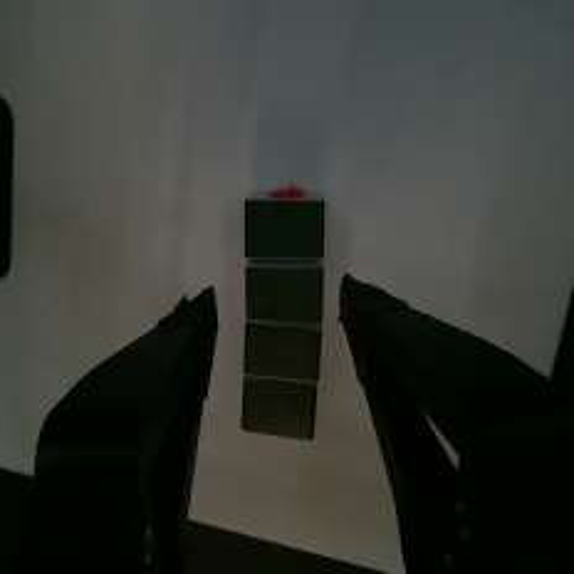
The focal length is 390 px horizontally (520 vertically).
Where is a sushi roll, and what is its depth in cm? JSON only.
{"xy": [283, 345], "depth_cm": 18.1}
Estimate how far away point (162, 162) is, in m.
0.22
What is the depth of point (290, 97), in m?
0.21
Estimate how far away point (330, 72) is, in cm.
20.3
